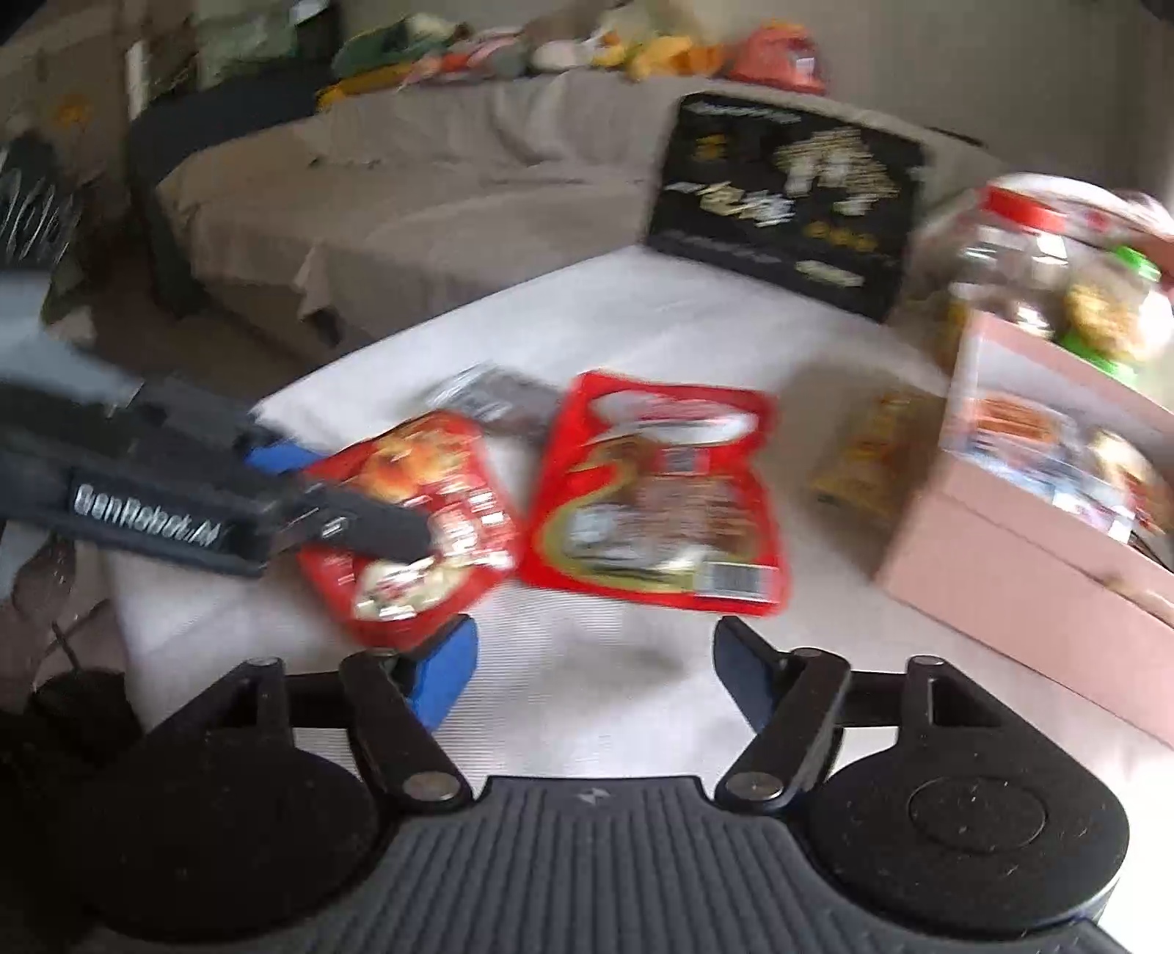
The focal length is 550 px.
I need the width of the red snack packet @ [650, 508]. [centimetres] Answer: 9.2 cm, roughly.
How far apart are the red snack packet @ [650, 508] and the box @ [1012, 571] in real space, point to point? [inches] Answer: roughly 5.6 in
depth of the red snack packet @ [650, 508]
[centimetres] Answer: Around 20.6 cm.
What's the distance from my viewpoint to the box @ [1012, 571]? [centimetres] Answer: Roughly 15.3 cm.
